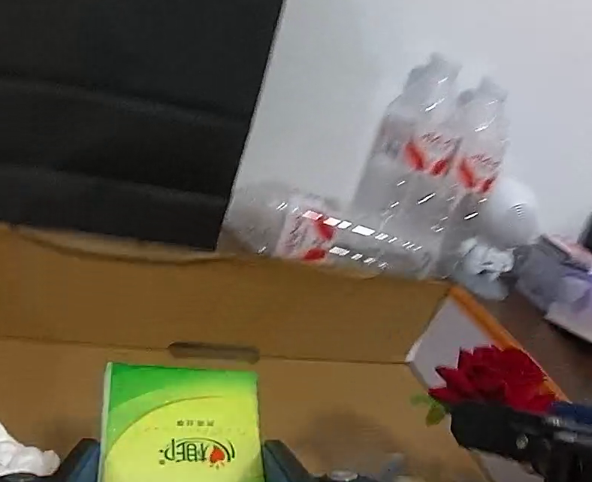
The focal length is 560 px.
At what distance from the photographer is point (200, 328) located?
33.3cm

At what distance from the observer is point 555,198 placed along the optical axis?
2.320 ft

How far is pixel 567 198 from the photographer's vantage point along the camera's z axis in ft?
2.344

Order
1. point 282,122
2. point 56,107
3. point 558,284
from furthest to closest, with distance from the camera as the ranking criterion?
point 558,284 → point 282,122 → point 56,107

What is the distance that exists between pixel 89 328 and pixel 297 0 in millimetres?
357

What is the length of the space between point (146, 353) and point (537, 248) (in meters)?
0.549

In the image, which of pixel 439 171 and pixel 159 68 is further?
pixel 439 171

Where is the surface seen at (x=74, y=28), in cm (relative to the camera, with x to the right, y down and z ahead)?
(-14.1, -14.8, 33.8)

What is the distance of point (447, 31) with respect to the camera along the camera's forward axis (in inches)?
21.85

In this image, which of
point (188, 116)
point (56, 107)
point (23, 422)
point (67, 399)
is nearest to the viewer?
point (23, 422)

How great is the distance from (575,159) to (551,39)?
170 mm

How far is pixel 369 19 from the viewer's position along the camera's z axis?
20.64 inches

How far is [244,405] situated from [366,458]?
0.180 m

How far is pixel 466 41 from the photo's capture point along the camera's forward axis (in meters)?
0.566

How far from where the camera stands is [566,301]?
610 mm

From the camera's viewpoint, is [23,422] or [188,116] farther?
[188,116]

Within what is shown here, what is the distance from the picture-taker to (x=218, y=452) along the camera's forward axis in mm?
141

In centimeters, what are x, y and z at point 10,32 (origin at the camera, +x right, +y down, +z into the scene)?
(-18.1, -14.6, 32.3)

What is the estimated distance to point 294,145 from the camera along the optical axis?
0.559m

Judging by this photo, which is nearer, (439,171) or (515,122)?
(439,171)

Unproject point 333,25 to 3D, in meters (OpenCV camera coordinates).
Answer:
(0.042, -0.207, 0.516)

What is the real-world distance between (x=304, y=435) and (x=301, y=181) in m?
0.323

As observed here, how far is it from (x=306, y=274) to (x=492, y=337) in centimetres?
13.3
